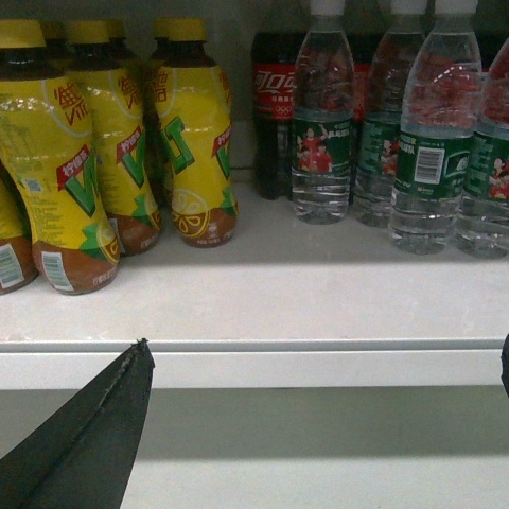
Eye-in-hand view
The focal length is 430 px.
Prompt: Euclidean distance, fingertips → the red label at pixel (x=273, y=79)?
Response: ~421 millimetres.

